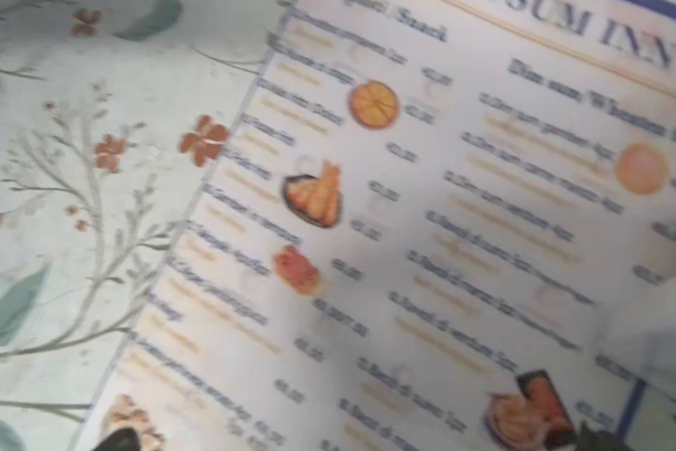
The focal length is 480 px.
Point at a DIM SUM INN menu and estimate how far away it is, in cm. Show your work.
Pixel: (468, 170)
Endpoints: (196, 196), (622, 370)
Apparent span = √((622 − 196)² + (370 − 196)²) = 460 px
Physical span ≈ 13.6 cm
Depth = focal length × physical span ÷ apparent span = 480 × 13.6 ÷ 460 = 14.2 cm
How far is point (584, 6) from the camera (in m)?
0.148
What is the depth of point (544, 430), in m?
0.129
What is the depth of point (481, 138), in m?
0.147
